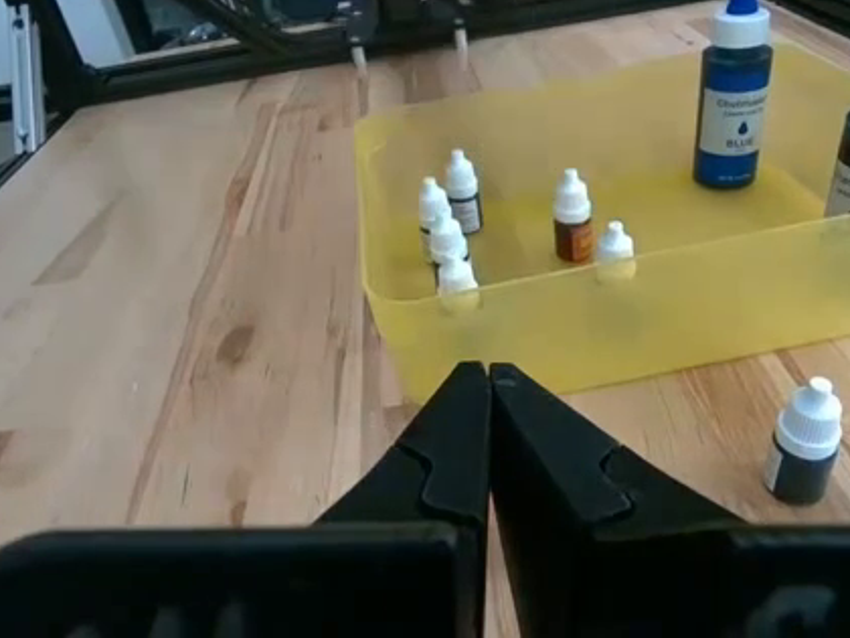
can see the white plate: false
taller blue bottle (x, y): x=735, y=90
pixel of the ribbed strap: not in the image
